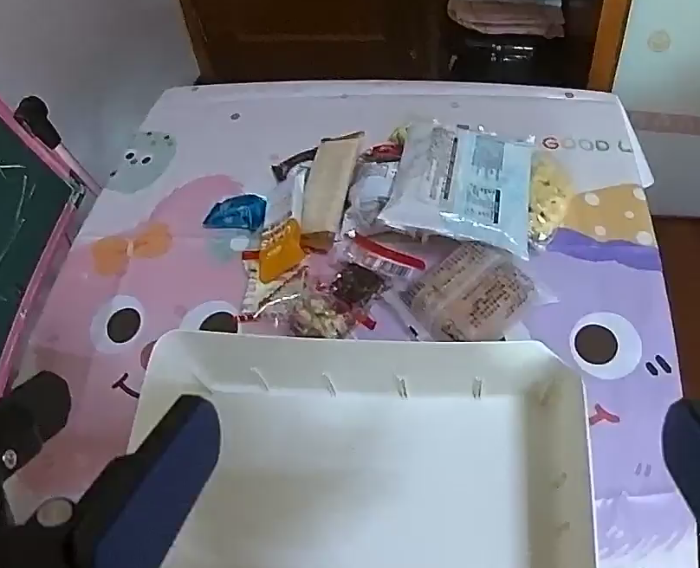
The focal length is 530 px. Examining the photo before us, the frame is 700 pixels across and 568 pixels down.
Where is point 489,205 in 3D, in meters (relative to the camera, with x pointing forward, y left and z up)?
(0.452, -0.122, 0.069)

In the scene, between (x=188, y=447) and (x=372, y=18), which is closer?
(x=188, y=447)

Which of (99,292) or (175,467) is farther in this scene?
(99,292)

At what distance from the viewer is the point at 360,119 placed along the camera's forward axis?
0.644 metres

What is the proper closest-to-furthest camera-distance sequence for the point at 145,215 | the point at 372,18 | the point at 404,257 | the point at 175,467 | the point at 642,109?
1. the point at 175,467
2. the point at 404,257
3. the point at 145,215
4. the point at 642,109
5. the point at 372,18

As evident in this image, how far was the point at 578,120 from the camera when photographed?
593 millimetres

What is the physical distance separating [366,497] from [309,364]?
0.114 metres

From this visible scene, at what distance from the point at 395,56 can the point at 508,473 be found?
5.123 ft

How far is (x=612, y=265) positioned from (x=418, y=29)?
1347mm

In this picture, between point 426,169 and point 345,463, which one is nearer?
point 345,463

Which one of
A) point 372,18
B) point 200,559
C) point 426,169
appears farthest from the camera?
point 372,18

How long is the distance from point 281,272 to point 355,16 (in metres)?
1.362

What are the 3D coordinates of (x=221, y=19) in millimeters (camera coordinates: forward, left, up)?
(1663, 484, 907)

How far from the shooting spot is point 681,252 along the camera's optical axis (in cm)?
123.1

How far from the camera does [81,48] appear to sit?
1200mm

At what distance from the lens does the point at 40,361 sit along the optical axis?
1.680 ft

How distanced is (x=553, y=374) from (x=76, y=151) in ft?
4.370

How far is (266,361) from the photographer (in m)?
0.417

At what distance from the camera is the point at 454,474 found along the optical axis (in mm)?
391

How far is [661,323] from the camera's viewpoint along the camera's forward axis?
0.429 m

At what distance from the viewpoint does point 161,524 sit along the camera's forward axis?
90 millimetres

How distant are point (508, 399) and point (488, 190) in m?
0.187

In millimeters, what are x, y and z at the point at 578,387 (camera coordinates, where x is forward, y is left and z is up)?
(332, -153, -73)
